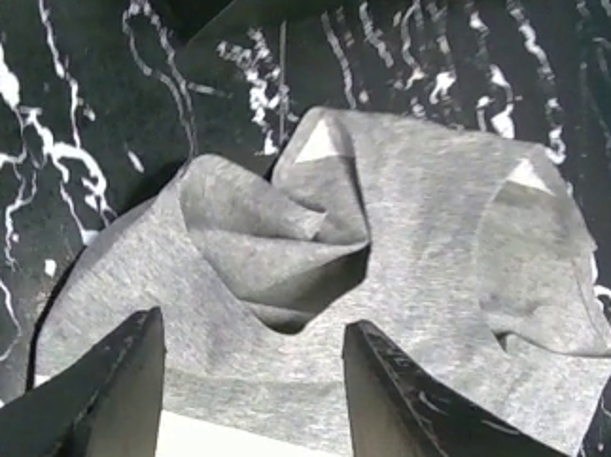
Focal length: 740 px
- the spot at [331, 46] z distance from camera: 15.0 inches
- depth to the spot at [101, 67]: 12.5 inches
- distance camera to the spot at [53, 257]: 11.8 inches
